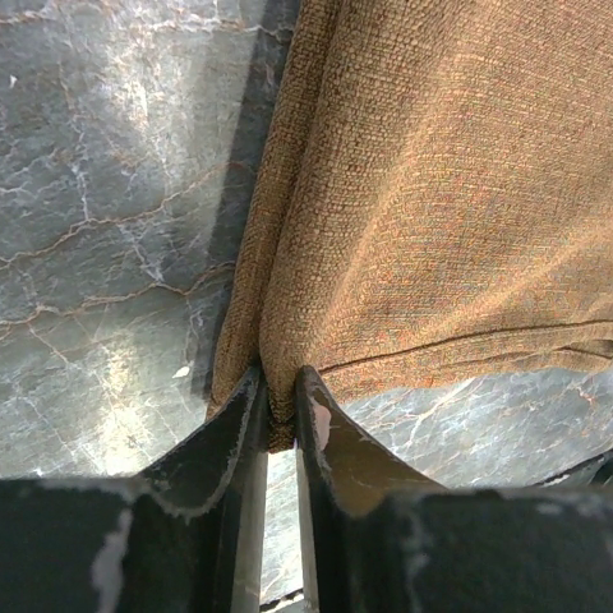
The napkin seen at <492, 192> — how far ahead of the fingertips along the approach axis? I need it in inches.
about 1.8 in
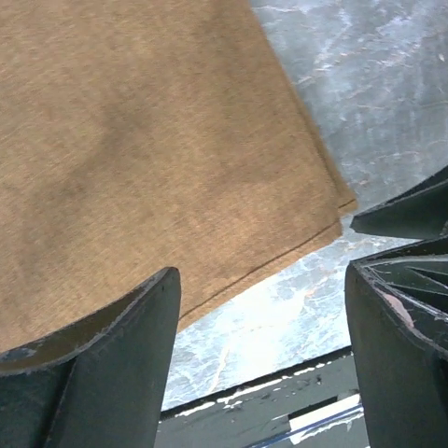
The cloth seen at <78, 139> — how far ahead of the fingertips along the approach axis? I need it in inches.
about 4.1 in
